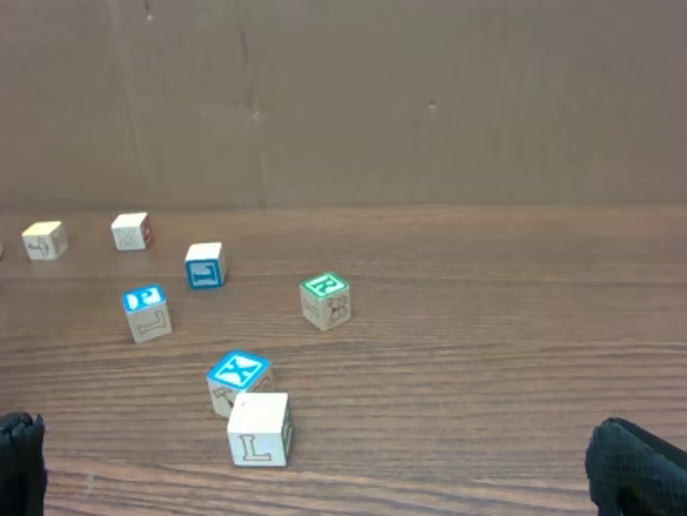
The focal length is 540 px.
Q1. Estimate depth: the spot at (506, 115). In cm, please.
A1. 56.7 centimeters.

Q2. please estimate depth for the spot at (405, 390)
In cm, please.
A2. 35.9 centimeters.

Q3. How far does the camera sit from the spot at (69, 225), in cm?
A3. 63.4 centimeters.

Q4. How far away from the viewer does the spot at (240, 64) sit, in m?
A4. 0.569 meters.

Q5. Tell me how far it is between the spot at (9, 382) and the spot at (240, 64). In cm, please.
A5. 37.3 centimeters.

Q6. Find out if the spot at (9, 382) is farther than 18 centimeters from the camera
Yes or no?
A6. Yes.

